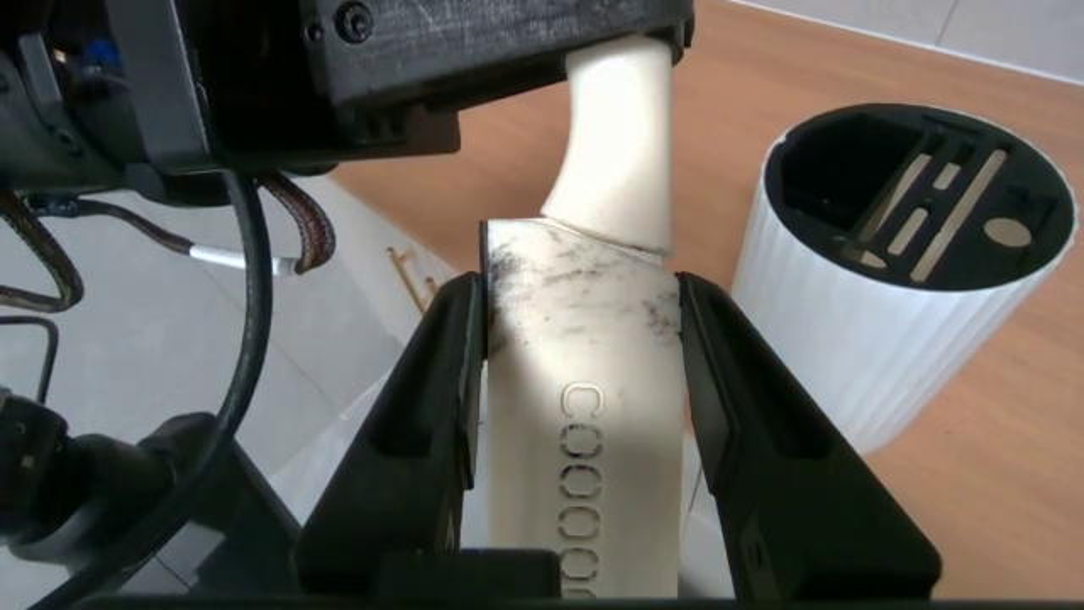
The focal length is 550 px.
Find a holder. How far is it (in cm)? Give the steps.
Position in the image: (896, 339)
Edge pixels: (777, 139), (988, 338)
Apparent size = √((988 - 777)² + (338 - 139)²) = 290 px
True size ≈ 15.9 cm
Distance = focal length × true size / apparent size = 550 × 15.9 / 290 = 30.2 cm
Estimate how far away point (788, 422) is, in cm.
10.0
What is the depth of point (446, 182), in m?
0.69
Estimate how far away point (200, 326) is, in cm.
101.1
